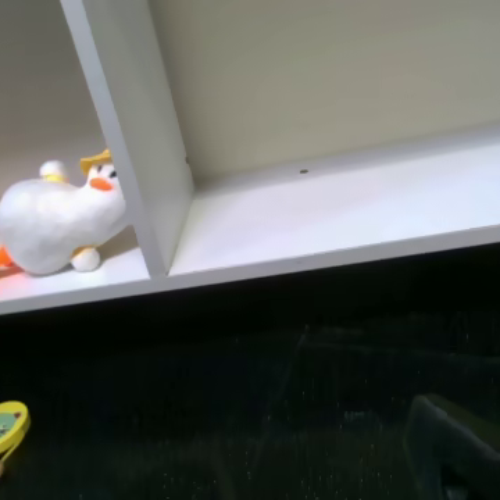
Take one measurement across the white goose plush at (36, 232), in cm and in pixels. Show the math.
Real size ≈ 7.3 cm
Edges: (26, 181), (45, 272)
Apparent size = √((45 - 26)² + (272 - 181)²) = 93 px
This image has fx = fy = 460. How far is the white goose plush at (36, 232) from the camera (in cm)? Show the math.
Distance = focal length × real size / apparent size = 460 × 7.3 / 93 = 36.1 cm
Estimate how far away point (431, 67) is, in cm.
42.4
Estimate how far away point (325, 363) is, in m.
0.334
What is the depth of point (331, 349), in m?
0.344
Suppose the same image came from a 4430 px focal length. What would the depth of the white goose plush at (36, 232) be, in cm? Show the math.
Distance = focal length × real size / apparent size = 4430 × 7.3 / 93 = 347.7 cm
